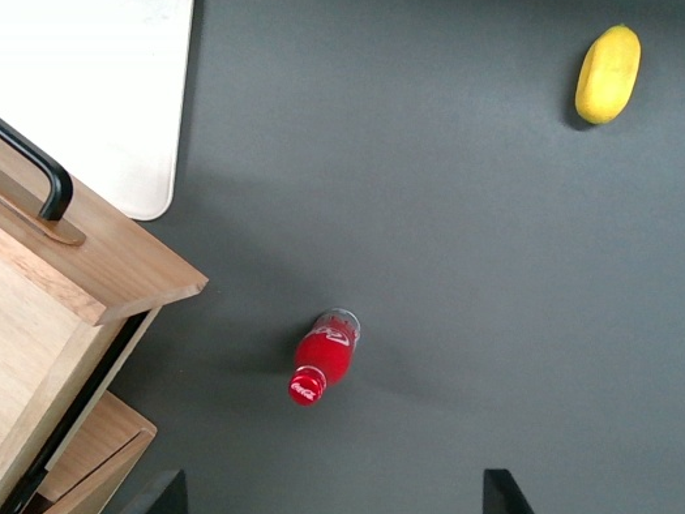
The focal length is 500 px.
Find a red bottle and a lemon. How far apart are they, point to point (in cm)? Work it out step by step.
Red bottle: at (324, 351), depth ≈ 46.1 cm
Lemon: at (611, 61), depth ≈ 47.1 cm
Gap in the image plane ≈ 38.4 cm
Depth gap = 47.1 − 46.1 = 1.0 cm
Straight-line distance = √(gap in the image plane² + depth gap²) = √(38.4² + 1.0²) = 38.4 cm
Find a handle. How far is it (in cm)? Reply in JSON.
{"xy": [60, 195], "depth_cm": 30.1}
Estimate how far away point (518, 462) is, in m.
0.615
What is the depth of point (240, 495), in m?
0.654
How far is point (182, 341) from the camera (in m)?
0.613
